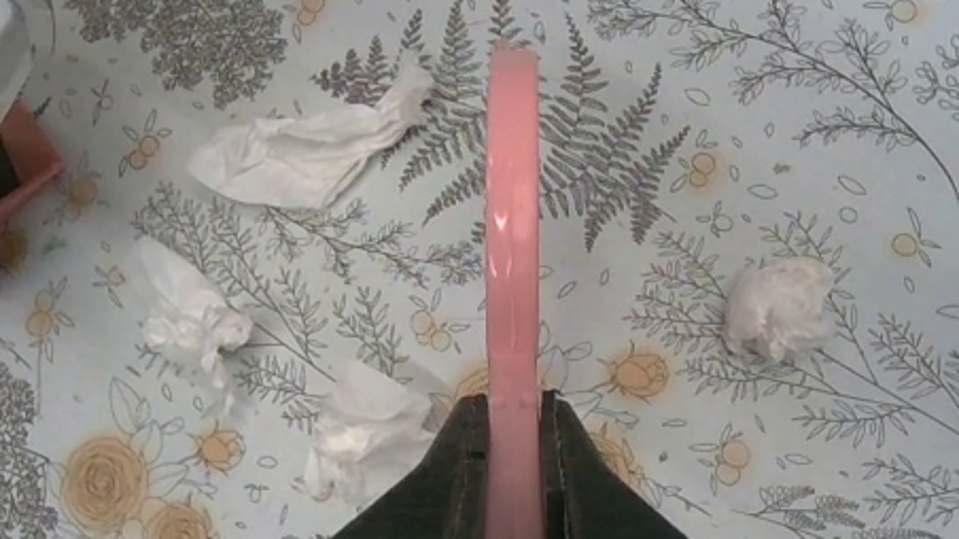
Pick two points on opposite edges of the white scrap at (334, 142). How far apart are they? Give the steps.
Real span ≈ 9.1 cm
Opposite edges: (216, 191), (421, 108)
Apparent span = √((421 - 216)² + (191 - 108)²) = 221 px
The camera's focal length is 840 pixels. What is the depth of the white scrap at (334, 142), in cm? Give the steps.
Depth = focal length × real span / apparent span = 840 × 9.1 / 221 = 34.6 cm
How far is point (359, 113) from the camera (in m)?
0.326
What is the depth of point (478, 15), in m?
0.342
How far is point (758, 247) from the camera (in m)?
0.309
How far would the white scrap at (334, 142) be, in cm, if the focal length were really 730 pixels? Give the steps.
Depth = focal length × real span / apparent span = 730 × 9.1 / 221 = 30.1 cm
